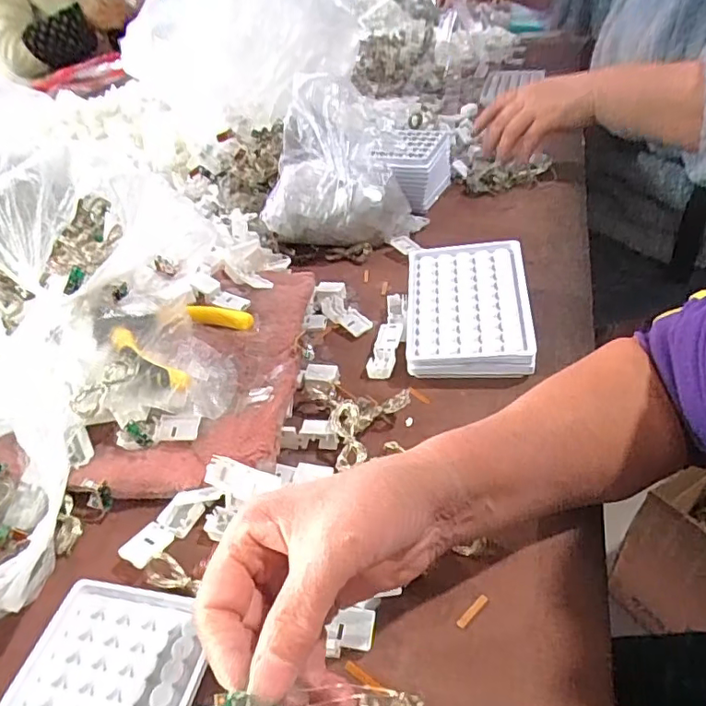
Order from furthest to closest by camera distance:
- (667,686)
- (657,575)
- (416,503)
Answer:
1. (657,575)
2. (667,686)
3. (416,503)

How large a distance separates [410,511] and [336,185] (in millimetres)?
402

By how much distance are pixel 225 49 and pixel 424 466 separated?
681 millimetres

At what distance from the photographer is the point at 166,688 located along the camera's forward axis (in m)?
0.274

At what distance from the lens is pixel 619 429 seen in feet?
1.000

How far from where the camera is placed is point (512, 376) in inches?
16.73

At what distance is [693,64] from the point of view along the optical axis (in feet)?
1.986

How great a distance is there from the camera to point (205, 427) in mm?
383

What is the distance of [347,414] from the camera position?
0.400 meters

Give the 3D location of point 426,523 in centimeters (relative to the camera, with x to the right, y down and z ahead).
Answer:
(3.2, 7.4, 24.4)

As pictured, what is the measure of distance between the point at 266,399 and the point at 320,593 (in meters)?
0.197

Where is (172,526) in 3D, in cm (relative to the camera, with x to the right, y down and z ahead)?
(-11.2, 10.8, 34.8)

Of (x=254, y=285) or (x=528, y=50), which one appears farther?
(x=528, y=50)

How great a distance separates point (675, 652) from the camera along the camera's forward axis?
0.470m

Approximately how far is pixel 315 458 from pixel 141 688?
0.549 feet

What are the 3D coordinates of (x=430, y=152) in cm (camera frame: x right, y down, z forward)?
(8.6, -22.2, 61.9)

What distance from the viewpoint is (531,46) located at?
3.587 feet

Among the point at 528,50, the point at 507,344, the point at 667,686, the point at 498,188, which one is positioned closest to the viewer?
the point at 507,344

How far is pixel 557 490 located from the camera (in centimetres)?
29.0

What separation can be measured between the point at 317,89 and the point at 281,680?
0.514 metres

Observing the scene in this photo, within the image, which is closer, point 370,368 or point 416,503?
point 416,503

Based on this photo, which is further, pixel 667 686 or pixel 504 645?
pixel 667 686

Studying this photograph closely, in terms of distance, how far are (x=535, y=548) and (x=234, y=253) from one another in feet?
1.193
